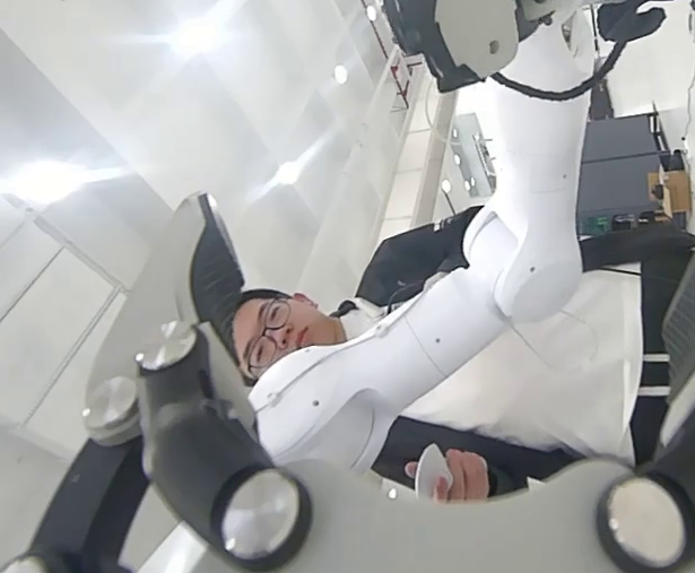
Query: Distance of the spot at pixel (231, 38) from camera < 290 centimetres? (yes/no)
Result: no
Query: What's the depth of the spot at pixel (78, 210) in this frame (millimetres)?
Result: around 4212 millimetres
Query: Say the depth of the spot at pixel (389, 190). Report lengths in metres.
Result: around 6.390 metres
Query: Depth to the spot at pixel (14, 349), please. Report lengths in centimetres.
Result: around 413.0 centimetres
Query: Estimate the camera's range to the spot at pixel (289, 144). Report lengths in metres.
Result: around 5.203 metres
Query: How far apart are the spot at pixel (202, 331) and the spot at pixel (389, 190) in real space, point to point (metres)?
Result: around 6.442 metres
